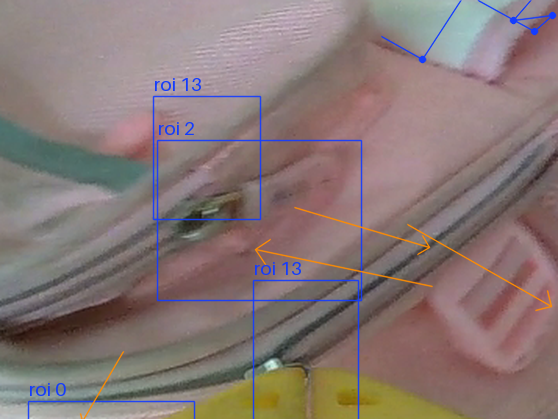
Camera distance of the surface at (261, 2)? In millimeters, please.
about 175 mm
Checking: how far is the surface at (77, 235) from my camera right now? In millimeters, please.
about 125 mm
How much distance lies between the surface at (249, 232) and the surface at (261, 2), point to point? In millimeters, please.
about 79 mm
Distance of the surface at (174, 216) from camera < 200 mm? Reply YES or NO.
YES
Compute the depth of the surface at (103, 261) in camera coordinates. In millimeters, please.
about 121 mm
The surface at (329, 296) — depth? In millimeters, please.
about 121 mm
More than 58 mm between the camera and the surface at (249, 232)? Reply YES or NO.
YES
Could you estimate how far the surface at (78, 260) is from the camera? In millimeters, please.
about 120 mm
